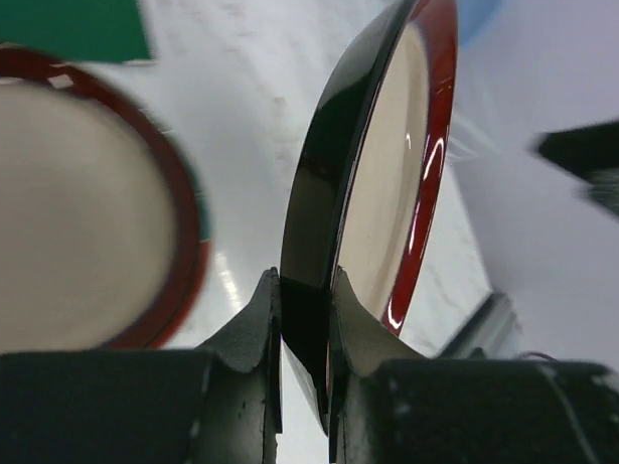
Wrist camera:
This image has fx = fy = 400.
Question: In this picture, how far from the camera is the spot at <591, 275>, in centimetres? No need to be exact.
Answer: 70 cm.

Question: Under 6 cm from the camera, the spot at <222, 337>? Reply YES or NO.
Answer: NO.

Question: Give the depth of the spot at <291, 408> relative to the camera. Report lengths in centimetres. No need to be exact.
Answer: 37 cm.

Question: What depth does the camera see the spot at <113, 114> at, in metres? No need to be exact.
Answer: 0.26 m.

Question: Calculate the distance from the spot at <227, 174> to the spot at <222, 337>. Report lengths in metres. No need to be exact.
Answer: 0.30 m.

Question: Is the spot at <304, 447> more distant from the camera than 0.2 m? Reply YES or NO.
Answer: YES.

